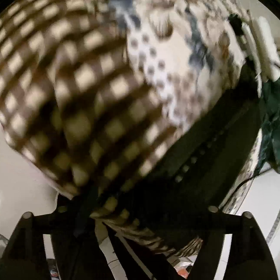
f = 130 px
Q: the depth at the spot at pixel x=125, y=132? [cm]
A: Somewhere near 12.6 cm.
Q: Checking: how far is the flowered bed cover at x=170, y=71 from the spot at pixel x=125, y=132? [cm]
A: Estimated: 9.5 cm.
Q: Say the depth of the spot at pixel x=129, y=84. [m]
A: Its depth is about 0.121 m.
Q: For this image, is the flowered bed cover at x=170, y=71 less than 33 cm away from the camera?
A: yes
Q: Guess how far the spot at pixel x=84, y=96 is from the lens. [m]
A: 0.102 m, roughly.
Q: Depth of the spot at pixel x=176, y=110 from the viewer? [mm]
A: Approximately 156 mm.
